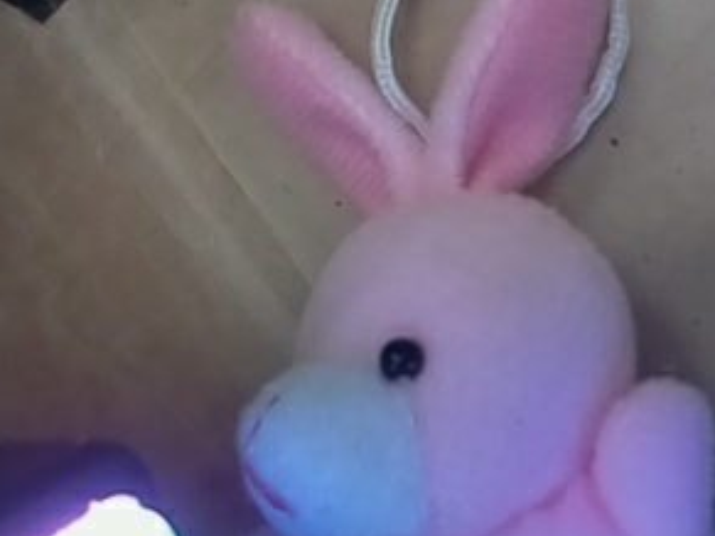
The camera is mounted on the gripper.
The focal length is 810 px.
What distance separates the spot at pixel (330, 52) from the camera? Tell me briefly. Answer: Looks like 91 millimeters.
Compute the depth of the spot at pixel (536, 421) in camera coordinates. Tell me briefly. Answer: I'd say 72 millimeters.
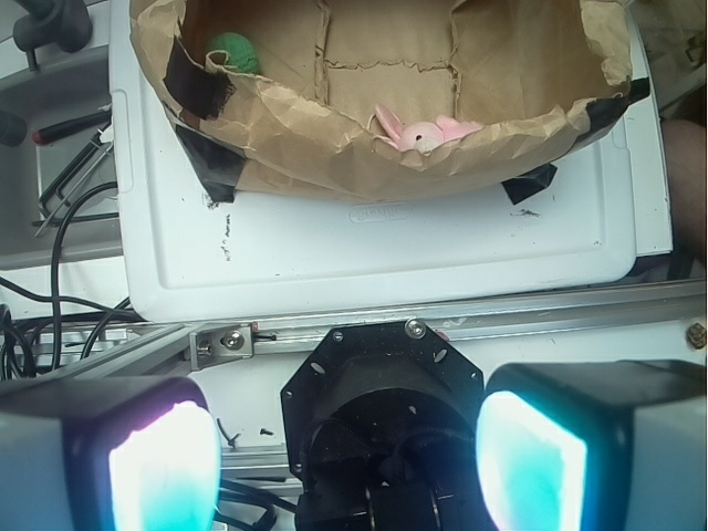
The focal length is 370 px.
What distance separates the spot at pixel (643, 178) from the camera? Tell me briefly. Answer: Looks like 289 millimeters.
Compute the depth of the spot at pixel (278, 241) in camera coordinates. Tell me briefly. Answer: I'd say 296 millimeters.
